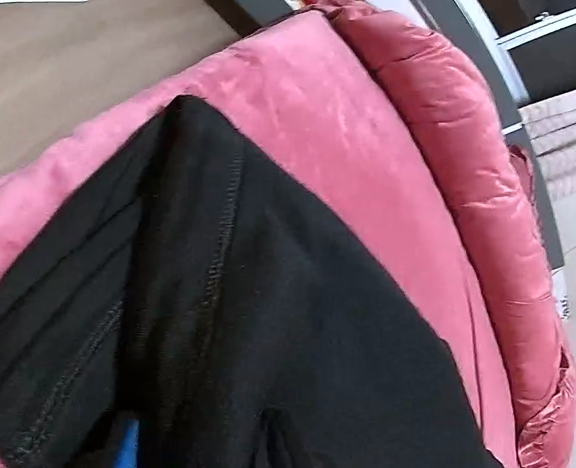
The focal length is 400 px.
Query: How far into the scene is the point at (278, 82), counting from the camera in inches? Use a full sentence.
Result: Along the camera's viewing axis, the point at (278, 82) is 14.4 inches out.
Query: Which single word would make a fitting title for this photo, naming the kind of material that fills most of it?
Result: Fabric
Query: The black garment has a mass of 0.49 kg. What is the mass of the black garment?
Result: The black garment has a mass of 0.49 kg.
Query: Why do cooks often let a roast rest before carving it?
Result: Resting helps the meat hold on to its juices when it is cut.
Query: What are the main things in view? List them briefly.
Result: Black stitched garment, pink padded surface, small blue patch
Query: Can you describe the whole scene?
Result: A black garment with visible stitched seams lies across a soft pink surface that has a puffy, wrinkled edge. A bit of brownish floor or surface shows at the top left, and a small patch of blue peeks in at the bottom.
